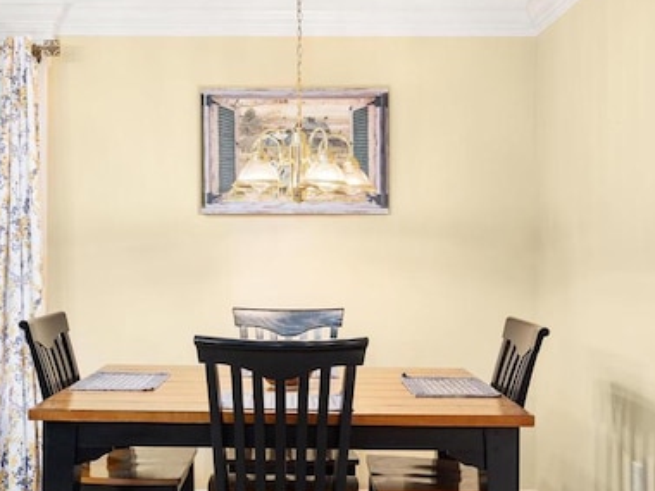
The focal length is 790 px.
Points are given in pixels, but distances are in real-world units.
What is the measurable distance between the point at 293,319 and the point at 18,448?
158 cm

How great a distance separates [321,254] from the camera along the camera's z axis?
4.21 metres

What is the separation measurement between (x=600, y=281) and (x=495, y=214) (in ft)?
3.01

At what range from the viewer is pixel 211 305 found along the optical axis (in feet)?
13.7

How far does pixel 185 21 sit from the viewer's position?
4150mm

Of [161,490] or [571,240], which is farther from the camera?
[571,240]

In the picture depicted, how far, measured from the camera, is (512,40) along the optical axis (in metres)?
4.29

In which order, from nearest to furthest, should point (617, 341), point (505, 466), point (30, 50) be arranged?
point (505, 466) < point (617, 341) < point (30, 50)

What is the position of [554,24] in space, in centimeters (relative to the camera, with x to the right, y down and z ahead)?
(112, -110, 405)

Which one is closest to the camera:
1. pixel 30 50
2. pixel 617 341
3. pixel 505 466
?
pixel 505 466

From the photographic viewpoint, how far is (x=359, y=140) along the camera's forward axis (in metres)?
4.22

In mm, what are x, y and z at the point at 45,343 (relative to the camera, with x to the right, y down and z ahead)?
(-1095, 382, 3019)

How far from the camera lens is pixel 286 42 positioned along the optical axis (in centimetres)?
424

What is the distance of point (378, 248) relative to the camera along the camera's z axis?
13.9 feet

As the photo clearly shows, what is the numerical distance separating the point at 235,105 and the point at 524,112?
1.53m

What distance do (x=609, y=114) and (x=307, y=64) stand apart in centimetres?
161

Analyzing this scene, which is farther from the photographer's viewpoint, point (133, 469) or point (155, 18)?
point (155, 18)

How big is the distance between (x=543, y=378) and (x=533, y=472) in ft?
1.77

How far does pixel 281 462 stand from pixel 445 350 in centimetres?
196

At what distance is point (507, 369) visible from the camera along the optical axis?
3.18 m

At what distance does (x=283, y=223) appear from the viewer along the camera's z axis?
4.21 metres

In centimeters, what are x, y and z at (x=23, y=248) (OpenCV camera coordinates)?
(-154, 2, 394)

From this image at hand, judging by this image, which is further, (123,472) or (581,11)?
(581,11)
